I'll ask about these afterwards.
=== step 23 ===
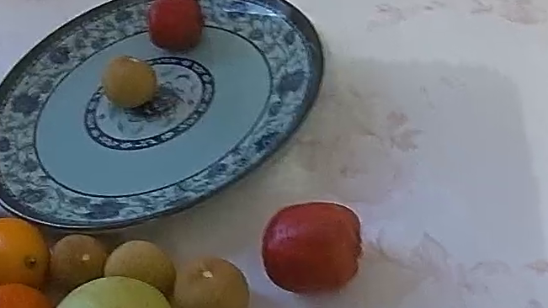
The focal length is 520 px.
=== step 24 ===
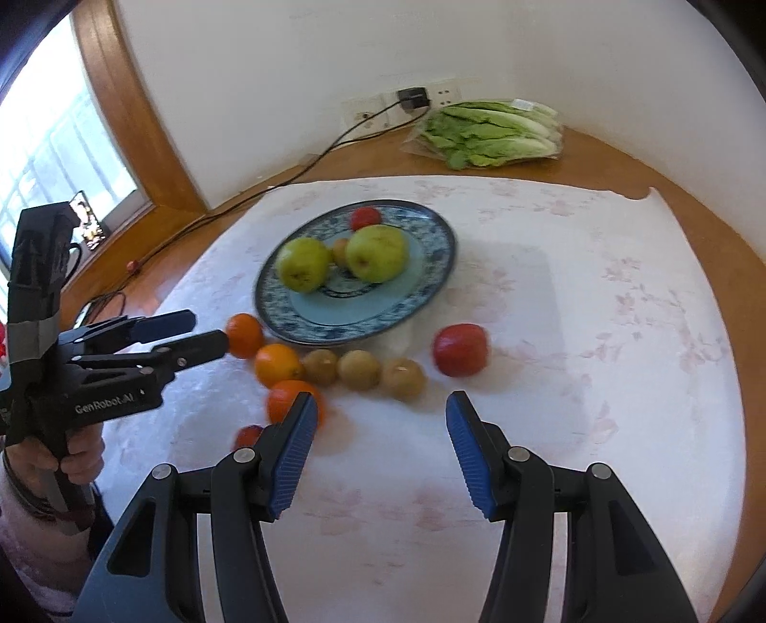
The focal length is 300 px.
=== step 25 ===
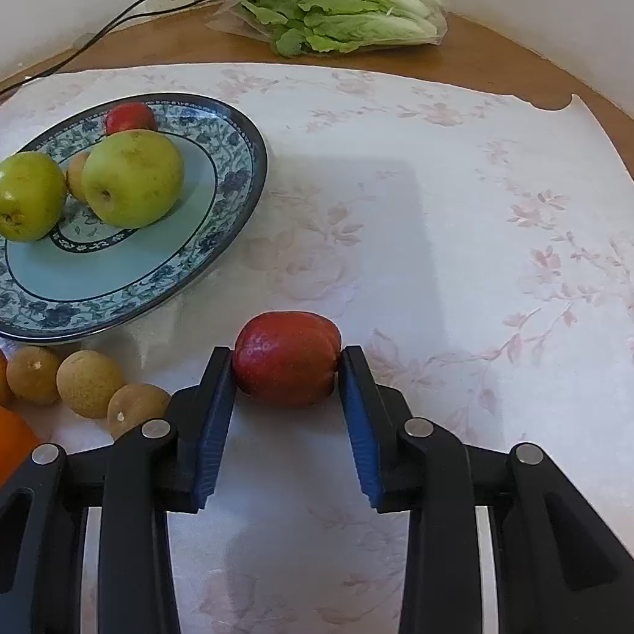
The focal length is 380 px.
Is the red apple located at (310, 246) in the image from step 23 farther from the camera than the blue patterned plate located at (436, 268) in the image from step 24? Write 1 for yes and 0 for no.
0

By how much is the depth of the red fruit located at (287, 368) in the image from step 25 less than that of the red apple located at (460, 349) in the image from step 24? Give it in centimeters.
5

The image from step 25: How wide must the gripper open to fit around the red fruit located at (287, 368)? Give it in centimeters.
3

